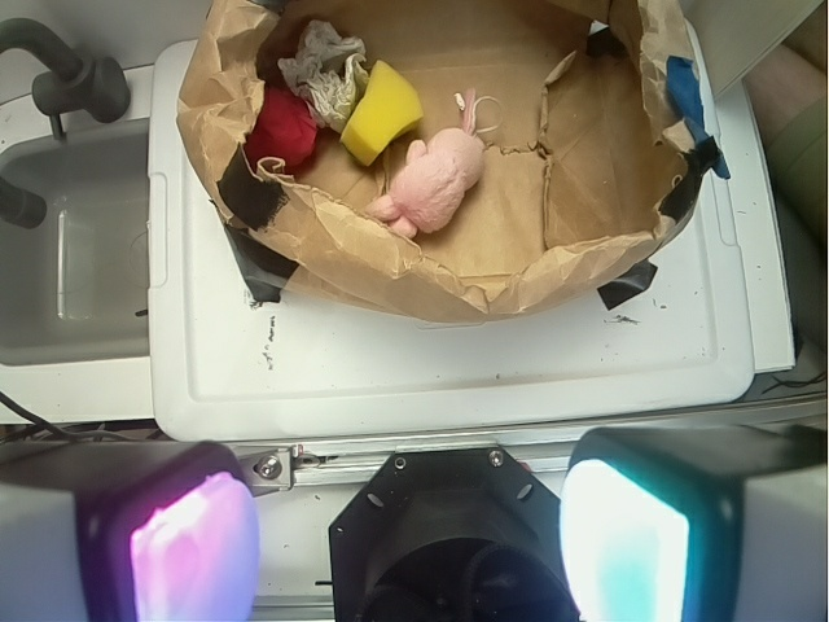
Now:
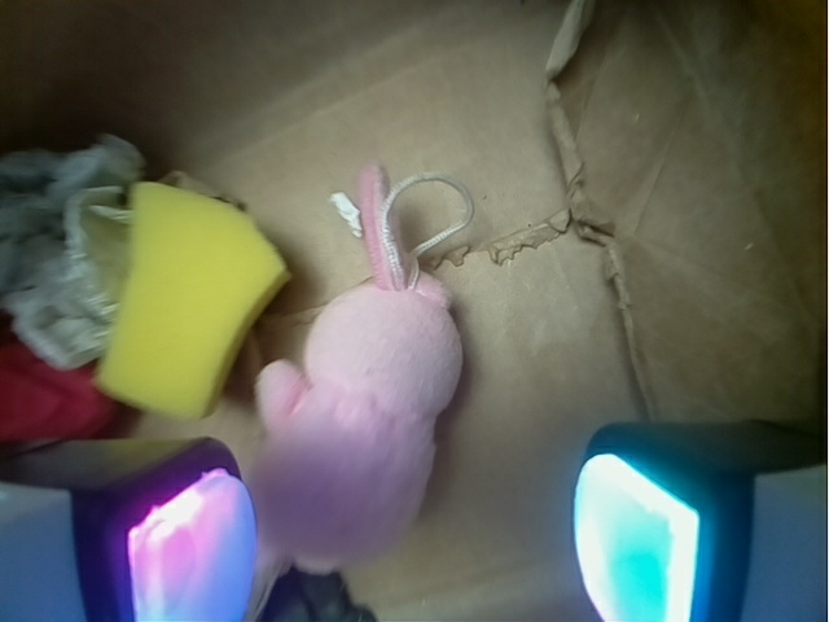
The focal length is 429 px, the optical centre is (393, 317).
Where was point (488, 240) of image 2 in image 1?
[501, 143]
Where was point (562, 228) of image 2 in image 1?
[532, 148]
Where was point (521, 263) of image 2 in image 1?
[511, 157]
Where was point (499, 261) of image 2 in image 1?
[503, 153]
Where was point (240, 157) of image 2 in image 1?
[401, 72]
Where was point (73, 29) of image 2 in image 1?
out of view
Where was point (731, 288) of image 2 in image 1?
[592, 193]
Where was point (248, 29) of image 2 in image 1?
[430, 19]
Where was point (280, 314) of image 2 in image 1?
[401, 143]
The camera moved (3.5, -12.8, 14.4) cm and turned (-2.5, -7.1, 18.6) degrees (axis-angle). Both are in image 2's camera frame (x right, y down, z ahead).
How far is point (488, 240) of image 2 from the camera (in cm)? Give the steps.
Match in image 1: (501, 143)
Lens distortion: small
Corrected for the turn = (501, 143) rotated by (2.5, 7.1, -18.6) degrees = (493, 79)
Parallax in y = 79 - 240 = -161 px
Pixels from centre = 79 - 317 = -238 px
Depth = (focal length * move down - pixels from centre * move ahead) / parallax = (429 * (-12.8) - (-238) * 14.4) / (-161) = (-5491.2 - (-3427.2)) / (-161) = -2064 / (-161) = 12.8 cm
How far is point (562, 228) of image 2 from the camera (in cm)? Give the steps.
Match in image 1: (532, 148)
Lens distortion: small
Corrected for the turn = (532, 148) rotated by (2.5, 7.1, -18.6) degrees = (526, 72)
Parallax in y = 72 - 228 = -156 px
Pixels from centre = 72 - 317 = -245 px
Depth = (focal length * move down - pixels from centre * move ahead) / parallax = (429 * (-12.8) - (-245) * 14.4) / (-156) = (-5491.2 - (-3528)) / (-156) = -1963.2 / (-156) = 12.6 cm
